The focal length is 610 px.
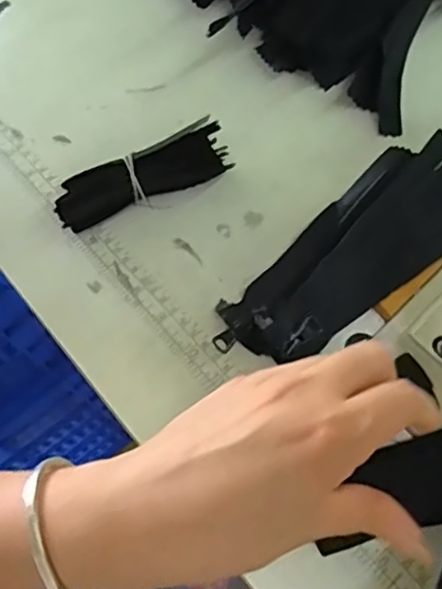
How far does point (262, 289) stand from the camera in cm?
38.4

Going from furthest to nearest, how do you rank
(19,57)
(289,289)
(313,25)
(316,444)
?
(19,57), (313,25), (289,289), (316,444)

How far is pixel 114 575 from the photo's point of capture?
237 mm

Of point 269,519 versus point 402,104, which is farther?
point 402,104

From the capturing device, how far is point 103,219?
418 mm

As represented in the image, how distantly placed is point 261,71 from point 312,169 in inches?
4.02

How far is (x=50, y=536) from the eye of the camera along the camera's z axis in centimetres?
24.3

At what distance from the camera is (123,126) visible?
0.47 metres

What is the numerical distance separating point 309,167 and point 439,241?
0.11 meters

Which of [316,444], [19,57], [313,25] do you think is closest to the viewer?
[316,444]

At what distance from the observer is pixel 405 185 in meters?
0.37

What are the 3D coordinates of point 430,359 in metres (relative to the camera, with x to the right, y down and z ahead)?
(0.120, 0.038, 0.346)

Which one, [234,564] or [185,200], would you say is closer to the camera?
[234,564]

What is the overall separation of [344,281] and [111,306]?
0.15 meters

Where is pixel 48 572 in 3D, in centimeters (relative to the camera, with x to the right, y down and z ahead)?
(-6.7, 10.8, 25.2)

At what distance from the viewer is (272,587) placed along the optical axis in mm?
303

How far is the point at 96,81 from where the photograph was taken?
1.599 feet

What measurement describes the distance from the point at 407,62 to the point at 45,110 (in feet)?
0.92

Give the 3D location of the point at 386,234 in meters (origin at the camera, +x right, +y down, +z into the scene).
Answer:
(0.101, -0.037, 0.366)

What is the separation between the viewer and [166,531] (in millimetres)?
234

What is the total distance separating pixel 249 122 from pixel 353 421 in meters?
0.27

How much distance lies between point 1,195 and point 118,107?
0.11 metres

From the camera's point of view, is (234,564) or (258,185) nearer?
(234,564)
